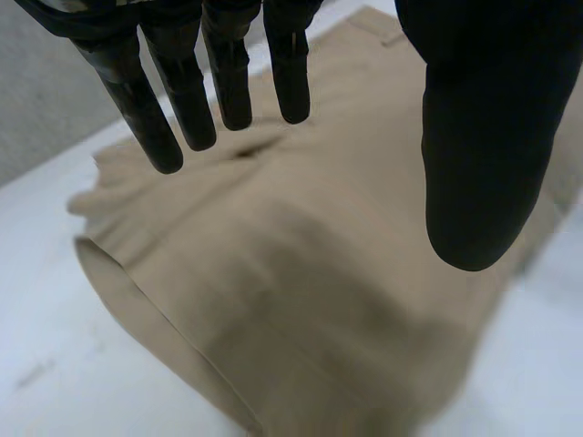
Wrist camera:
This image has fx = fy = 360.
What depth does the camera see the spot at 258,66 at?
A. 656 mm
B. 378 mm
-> A
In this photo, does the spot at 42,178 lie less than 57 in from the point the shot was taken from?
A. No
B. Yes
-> B
